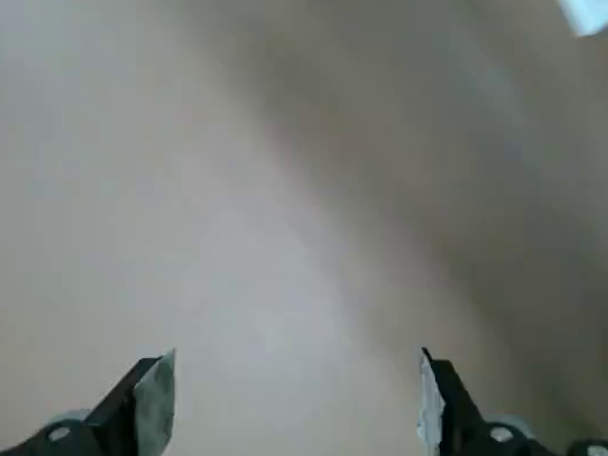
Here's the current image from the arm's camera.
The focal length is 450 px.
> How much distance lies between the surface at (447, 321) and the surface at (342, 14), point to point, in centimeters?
Roughly 38.6 cm.
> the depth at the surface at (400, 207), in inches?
Depth: 20.7 in.
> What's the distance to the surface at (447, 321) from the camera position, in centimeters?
It's roughly 55.6 cm from the lens.
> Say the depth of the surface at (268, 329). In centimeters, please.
54.2 cm, roughly.
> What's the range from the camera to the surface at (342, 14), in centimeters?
Around 48.4 cm.
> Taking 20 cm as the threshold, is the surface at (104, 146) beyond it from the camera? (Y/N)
Y
